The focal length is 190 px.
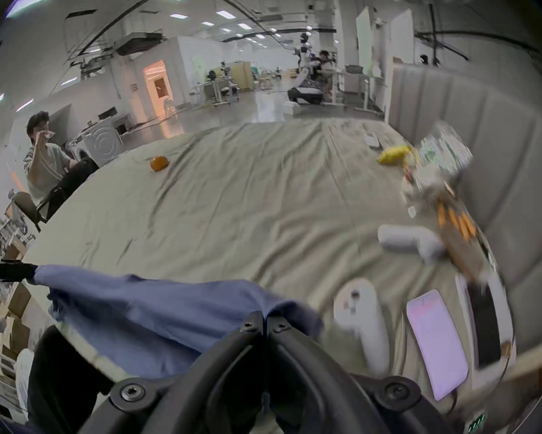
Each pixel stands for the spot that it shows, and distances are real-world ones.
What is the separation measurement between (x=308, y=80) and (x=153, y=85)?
570.5cm

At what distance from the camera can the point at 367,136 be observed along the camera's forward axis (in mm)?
666

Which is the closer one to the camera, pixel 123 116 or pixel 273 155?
pixel 273 155

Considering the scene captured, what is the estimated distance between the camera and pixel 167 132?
353.6cm

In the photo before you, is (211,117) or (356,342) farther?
(211,117)

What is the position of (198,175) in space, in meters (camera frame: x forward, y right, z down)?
(0.571, -0.228, -0.135)

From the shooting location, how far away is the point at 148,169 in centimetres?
71.0

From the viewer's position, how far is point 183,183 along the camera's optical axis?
21.55 inches

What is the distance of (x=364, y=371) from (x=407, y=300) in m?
0.128

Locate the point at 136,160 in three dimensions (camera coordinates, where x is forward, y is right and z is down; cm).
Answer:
(87.2, -75.0, -33.8)

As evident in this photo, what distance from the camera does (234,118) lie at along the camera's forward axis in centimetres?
325.7

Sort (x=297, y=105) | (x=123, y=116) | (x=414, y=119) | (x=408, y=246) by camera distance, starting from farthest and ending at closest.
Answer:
(x=123, y=116) → (x=297, y=105) → (x=414, y=119) → (x=408, y=246)

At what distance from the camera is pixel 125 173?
2.461 feet

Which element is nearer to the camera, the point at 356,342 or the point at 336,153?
the point at 356,342

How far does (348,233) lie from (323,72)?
4.251 meters

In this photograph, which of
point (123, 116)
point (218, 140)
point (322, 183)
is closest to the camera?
point (322, 183)

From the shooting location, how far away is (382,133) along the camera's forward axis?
0.700m

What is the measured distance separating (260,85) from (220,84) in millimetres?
1295

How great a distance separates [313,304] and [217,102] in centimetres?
611.3

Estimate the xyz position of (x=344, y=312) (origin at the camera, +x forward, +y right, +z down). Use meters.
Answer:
(0.215, 0.097, 0.122)

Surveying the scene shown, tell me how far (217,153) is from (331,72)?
3.912m

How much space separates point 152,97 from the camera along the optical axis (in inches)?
206.59

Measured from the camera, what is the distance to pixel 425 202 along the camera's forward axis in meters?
0.330
